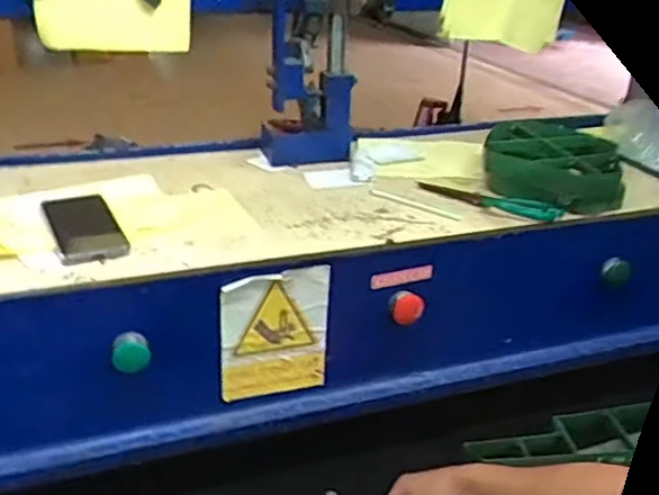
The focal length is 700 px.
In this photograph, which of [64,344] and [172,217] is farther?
[172,217]

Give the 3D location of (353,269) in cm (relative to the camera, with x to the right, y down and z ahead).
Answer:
(2.9, 2.6, 83.7)

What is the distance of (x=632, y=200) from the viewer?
39.31 inches

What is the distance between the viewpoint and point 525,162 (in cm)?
106.1

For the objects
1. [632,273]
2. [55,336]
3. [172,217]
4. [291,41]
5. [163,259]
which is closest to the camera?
[55,336]

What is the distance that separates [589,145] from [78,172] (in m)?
0.797

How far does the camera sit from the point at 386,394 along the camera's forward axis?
91.0 cm

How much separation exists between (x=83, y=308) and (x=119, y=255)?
102 millimetres

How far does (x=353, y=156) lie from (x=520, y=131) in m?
0.280

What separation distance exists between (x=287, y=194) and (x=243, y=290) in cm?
26.5

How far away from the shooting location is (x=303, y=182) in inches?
41.69

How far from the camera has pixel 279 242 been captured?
86.7 cm

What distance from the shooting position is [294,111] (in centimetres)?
112.5

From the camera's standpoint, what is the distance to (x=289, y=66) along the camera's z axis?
1094 millimetres

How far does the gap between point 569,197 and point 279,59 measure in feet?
1.587

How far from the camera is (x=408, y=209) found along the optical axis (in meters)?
0.986

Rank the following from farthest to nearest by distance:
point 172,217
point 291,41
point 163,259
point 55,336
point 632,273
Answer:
point 291,41 → point 632,273 → point 172,217 → point 163,259 → point 55,336

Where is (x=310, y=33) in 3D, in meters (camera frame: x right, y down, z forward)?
(-0.030, -0.341, 1.113)

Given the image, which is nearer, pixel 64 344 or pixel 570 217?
pixel 64 344

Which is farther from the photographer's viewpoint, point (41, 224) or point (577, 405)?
point (577, 405)

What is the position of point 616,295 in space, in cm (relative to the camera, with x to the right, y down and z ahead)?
(41.9, 7.0, 102.0)

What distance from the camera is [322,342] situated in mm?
865

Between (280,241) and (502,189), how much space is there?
354mm
